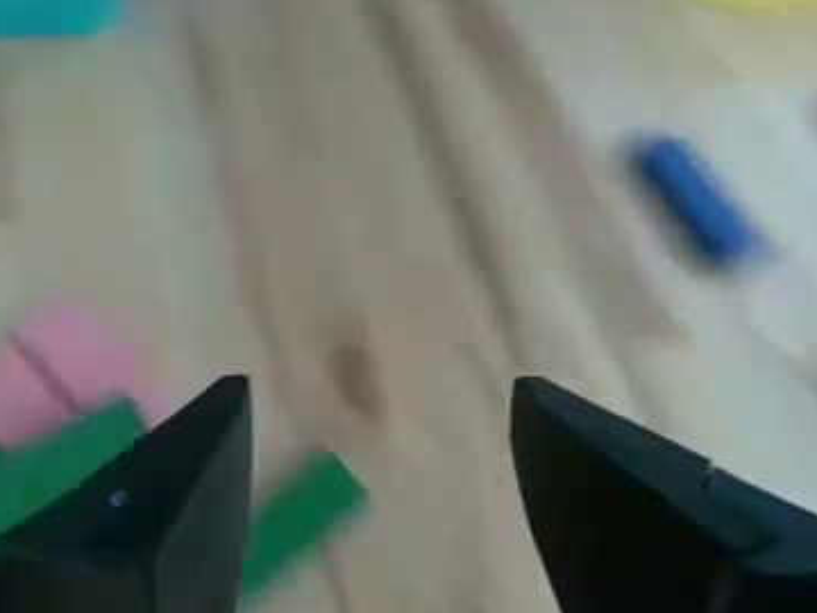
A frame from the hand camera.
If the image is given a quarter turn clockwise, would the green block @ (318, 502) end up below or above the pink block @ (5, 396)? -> below
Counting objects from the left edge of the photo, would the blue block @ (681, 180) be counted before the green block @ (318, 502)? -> no
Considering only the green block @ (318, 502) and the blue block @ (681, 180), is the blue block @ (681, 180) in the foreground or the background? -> the background
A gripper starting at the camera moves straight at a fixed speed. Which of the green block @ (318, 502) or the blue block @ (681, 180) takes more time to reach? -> the blue block
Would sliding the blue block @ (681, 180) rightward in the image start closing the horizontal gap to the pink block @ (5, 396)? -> no
